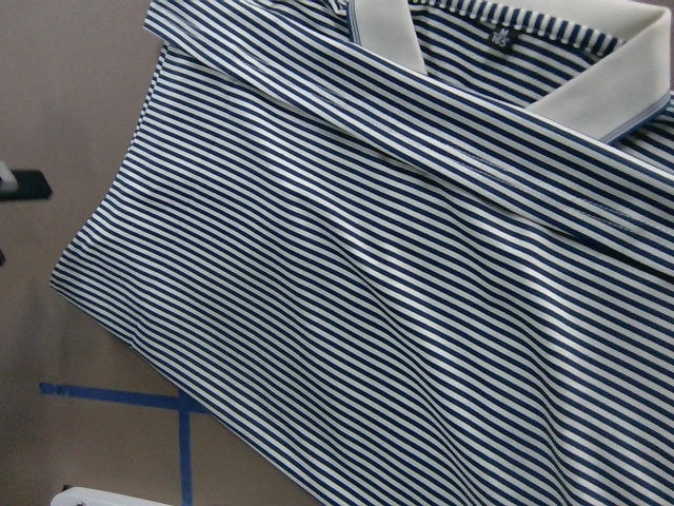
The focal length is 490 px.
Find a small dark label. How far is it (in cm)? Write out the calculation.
Location: (501, 39)
Endpoints: (490, 32), (514, 43)
Size in pixels = √((514 - 490)² + (43 - 32)²) = 26 px
Physical size ≈ 1.5 cm
Distance = focal length · physical size / size in pixels = 490 · 1.5 / 26 = 28.3 cm
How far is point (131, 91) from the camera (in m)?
0.38
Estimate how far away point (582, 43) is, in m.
0.27
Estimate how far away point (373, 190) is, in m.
0.31
